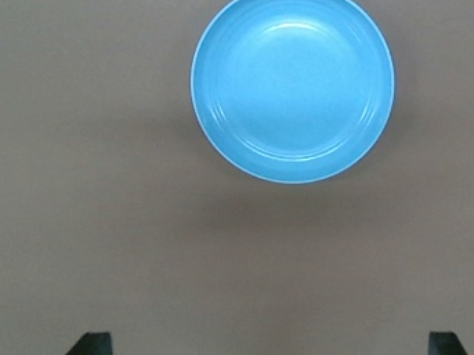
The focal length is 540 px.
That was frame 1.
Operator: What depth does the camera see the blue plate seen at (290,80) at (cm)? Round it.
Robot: 53
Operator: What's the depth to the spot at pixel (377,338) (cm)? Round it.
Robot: 62
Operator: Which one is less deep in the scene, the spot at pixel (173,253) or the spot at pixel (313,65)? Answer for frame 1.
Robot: spot at pixel (313,65)
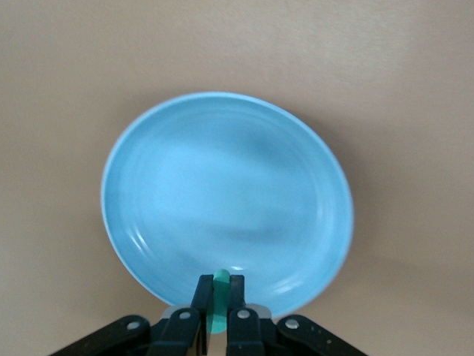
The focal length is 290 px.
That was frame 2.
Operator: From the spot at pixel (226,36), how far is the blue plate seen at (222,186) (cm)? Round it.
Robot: 11
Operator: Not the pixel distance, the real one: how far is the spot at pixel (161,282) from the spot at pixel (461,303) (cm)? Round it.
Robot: 27
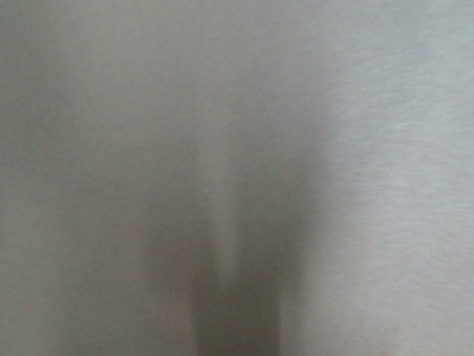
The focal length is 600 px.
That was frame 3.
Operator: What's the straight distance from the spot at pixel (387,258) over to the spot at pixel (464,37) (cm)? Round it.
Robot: 7
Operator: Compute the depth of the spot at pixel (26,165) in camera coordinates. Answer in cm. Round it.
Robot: 18
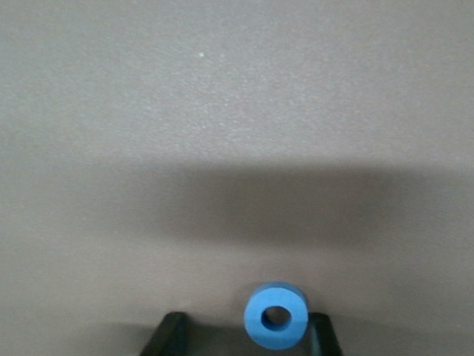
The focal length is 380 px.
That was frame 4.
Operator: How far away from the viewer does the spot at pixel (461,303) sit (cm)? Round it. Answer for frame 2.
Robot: 25
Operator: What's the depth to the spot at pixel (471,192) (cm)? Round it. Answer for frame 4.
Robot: 14
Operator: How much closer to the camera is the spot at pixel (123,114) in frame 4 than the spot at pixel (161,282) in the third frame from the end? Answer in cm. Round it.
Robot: 11
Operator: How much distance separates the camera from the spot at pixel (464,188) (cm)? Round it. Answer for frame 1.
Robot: 55
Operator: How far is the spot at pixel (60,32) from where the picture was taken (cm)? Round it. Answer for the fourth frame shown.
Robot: 15
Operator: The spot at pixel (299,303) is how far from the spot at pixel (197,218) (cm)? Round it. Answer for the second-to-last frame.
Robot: 4
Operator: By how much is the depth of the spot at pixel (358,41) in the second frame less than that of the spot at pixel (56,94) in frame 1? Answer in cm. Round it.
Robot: 37
